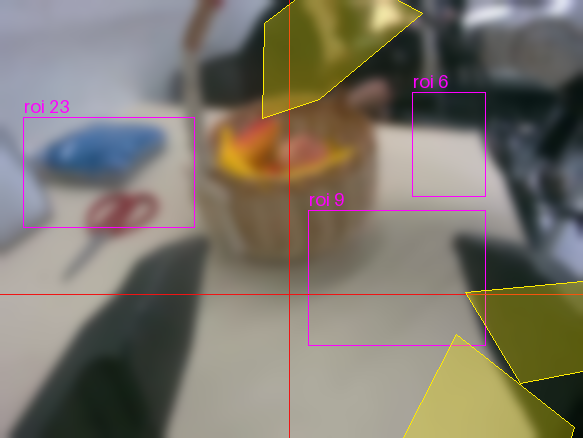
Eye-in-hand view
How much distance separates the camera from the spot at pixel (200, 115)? 28.5 cm
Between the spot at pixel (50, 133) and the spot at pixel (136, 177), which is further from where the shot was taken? The spot at pixel (50, 133)
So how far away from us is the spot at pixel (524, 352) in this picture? 7.1 cm
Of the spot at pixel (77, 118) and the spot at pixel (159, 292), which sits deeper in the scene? The spot at pixel (77, 118)
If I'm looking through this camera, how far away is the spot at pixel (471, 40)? 33.4 cm
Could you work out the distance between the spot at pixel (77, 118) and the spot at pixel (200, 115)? 60.2 cm
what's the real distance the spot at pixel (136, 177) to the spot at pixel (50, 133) 27.1 cm
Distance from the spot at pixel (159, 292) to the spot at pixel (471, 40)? 37.4 cm
